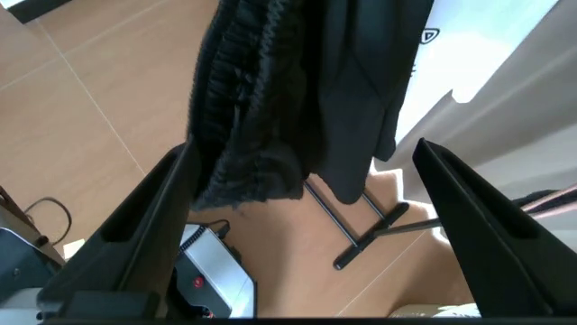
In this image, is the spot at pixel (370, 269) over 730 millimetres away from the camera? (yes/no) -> Yes
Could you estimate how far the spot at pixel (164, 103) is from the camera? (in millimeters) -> Roughly 1314 millimetres
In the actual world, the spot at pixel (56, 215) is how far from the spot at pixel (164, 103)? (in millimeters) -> Roughly 622 millimetres
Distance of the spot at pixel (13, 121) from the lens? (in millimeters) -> Roughly 1222 millimetres
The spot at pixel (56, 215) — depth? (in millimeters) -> Roughly 1138 millimetres
